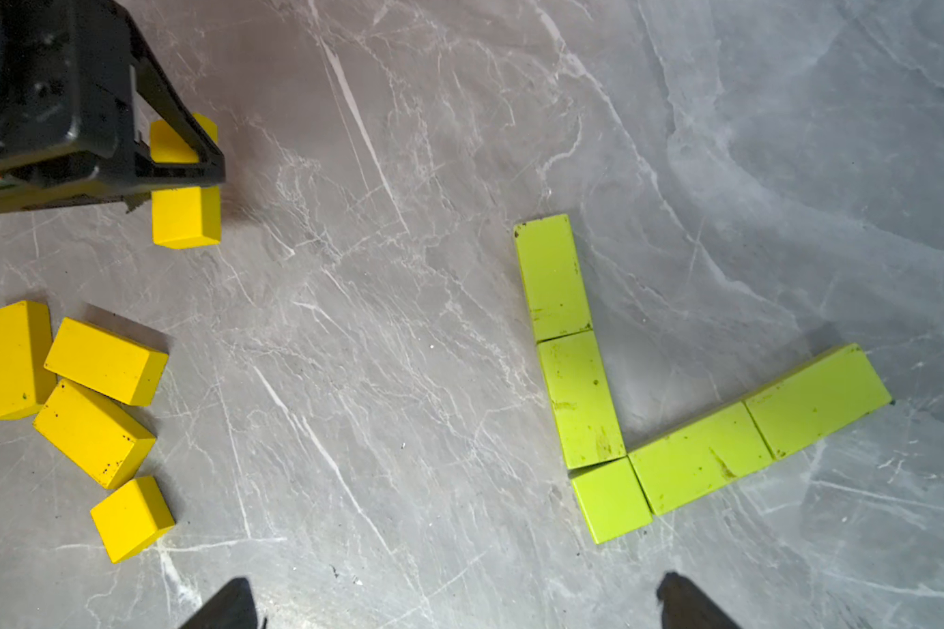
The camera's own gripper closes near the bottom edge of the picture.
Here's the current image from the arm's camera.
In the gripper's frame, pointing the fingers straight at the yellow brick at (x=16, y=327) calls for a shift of 26.4 centimetres to the left and 2.5 centimetres down.
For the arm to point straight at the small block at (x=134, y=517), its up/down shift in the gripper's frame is 10.0 centimetres down.
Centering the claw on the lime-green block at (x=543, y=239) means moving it 4.3 centimetres to the right and 2.4 centimetres up.
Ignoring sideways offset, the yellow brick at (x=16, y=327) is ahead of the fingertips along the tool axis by 18.1 centimetres.
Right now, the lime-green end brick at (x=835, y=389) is 22.1 centimetres from the gripper tips.
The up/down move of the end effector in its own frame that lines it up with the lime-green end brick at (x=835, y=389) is 2.9 centimetres down.
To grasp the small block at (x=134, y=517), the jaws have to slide left.
